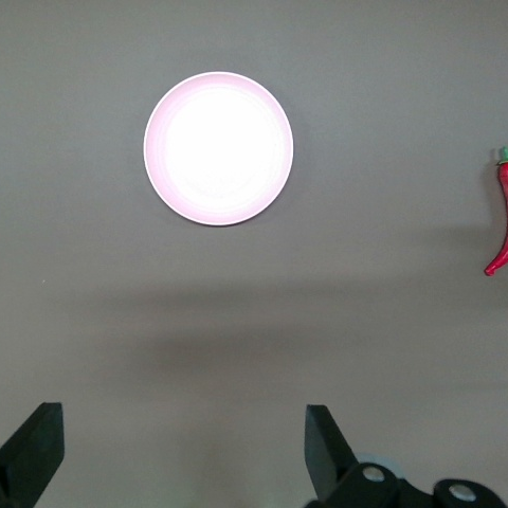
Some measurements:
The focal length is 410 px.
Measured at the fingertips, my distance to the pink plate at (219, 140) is 0.45 meters.
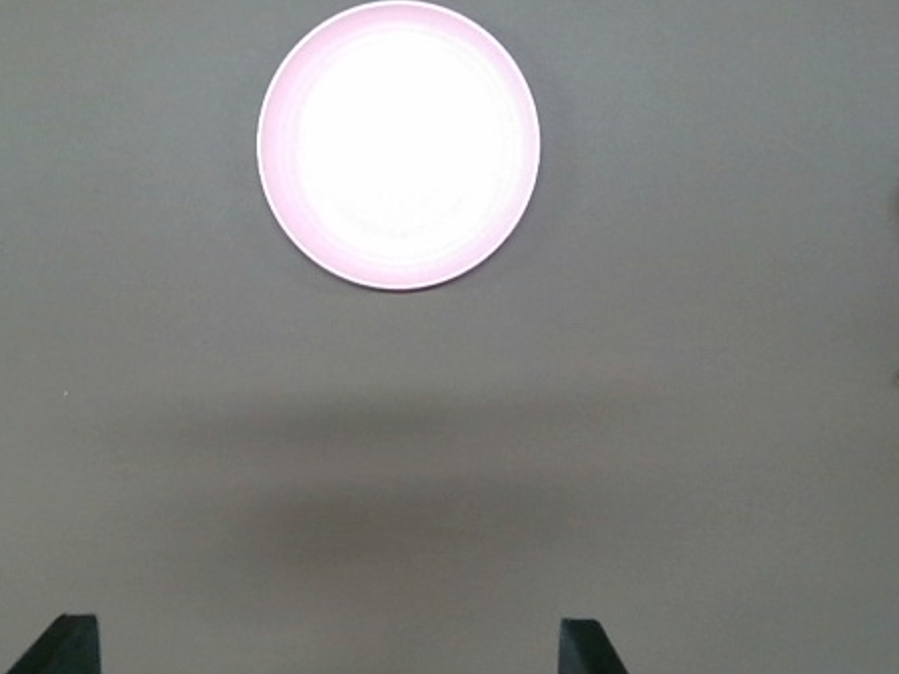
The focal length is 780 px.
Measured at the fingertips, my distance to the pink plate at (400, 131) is 0.44 meters.
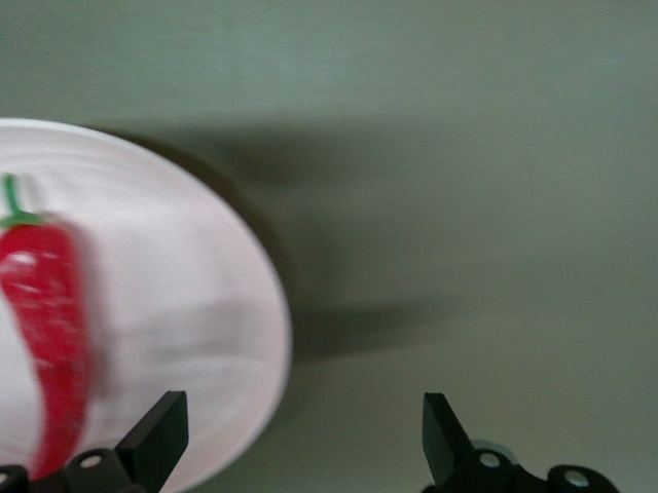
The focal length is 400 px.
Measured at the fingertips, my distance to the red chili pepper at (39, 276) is 0.13 meters.
